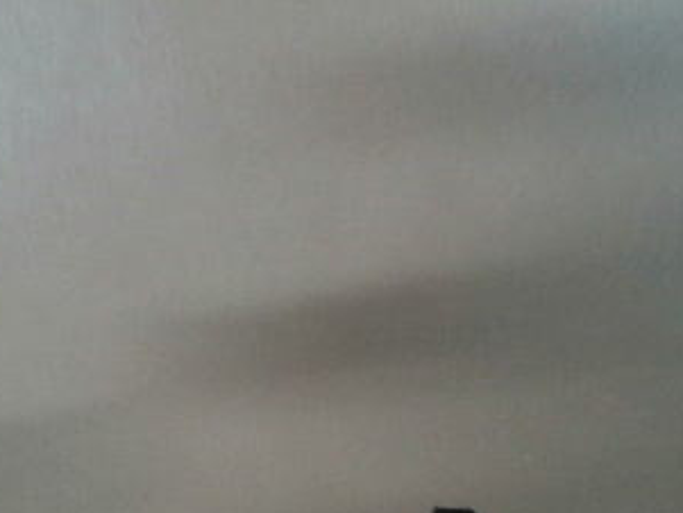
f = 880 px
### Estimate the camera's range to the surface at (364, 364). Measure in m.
0.293 meters.

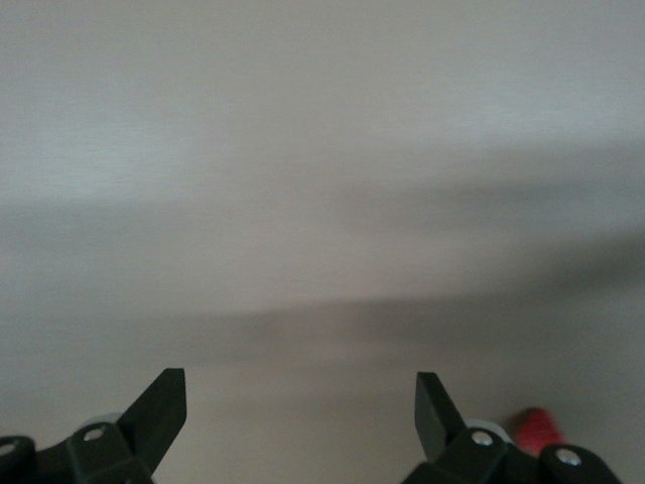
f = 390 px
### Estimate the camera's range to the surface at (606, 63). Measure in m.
0.247 meters.

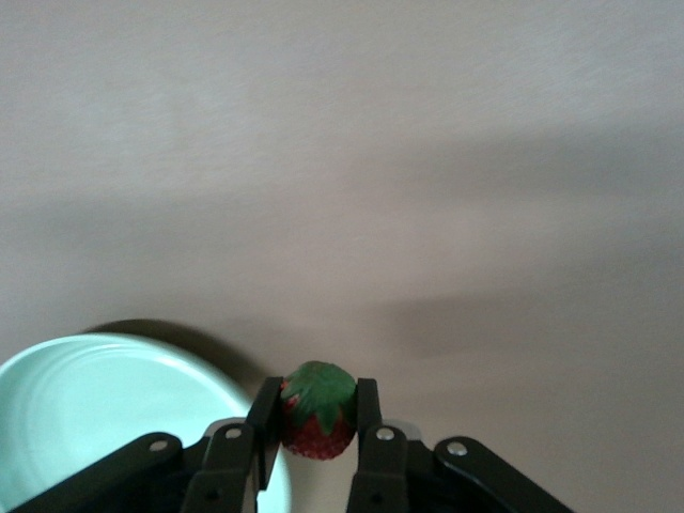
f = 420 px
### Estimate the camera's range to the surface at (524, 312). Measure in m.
0.225 meters.

